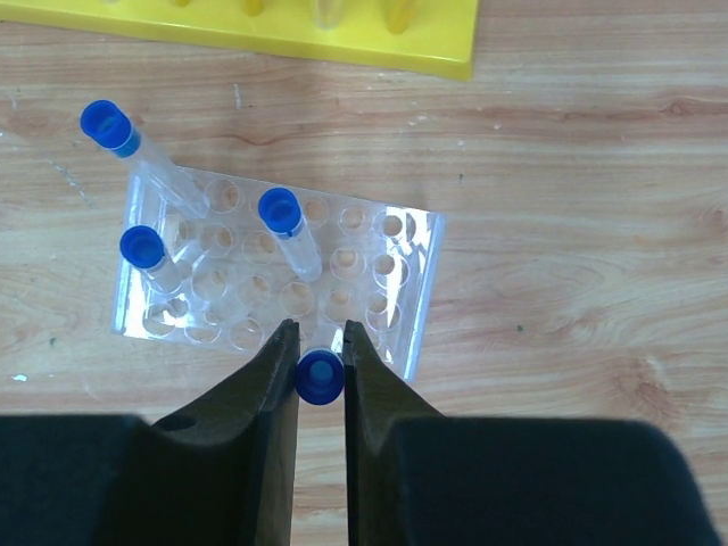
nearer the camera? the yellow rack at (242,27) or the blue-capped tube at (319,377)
The blue-capped tube
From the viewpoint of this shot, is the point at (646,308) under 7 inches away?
Nope
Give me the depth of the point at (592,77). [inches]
9.4 inches
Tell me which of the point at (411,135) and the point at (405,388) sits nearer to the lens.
The point at (405,388)
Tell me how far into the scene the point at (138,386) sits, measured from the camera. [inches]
9.5 inches
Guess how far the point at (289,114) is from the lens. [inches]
9.1 inches
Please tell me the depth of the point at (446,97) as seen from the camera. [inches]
9.2 inches
